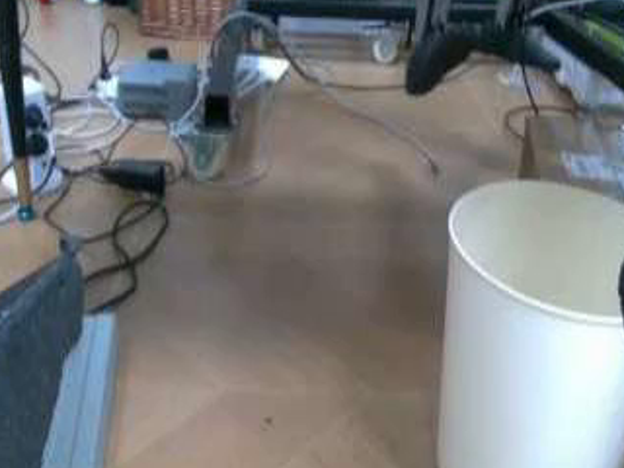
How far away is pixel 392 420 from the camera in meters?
0.820

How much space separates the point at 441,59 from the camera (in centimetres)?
121.9

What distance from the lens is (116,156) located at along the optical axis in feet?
4.554

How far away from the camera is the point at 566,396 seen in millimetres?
557

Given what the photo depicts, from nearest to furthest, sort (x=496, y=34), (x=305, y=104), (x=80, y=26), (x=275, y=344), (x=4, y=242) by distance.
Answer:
(x=275, y=344), (x=4, y=242), (x=496, y=34), (x=305, y=104), (x=80, y=26)

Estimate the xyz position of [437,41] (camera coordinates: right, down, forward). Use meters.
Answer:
(0.234, -0.269, 1.204)

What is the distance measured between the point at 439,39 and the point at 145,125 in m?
0.735

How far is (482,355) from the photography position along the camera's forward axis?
59.6 cm

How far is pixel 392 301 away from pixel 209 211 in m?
0.400

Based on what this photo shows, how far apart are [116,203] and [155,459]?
22.82 inches

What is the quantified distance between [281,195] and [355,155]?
25.0cm

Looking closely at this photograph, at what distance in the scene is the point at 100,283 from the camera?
40.21 inches

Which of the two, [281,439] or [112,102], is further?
[112,102]

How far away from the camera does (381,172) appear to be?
1.393m

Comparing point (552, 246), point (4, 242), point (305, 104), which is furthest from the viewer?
point (305, 104)

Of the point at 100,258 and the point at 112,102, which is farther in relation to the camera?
the point at 112,102

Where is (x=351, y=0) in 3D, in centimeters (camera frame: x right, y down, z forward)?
(11.8, -52.4, 192.3)

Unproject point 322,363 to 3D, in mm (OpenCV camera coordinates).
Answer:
(15, 139, 900)

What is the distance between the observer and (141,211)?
3.975ft

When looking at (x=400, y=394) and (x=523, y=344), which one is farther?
(x=400, y=394)

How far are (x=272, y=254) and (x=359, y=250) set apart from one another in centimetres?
15.8

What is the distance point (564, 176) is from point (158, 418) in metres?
0.596

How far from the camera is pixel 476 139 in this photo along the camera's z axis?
155.6 centimetres
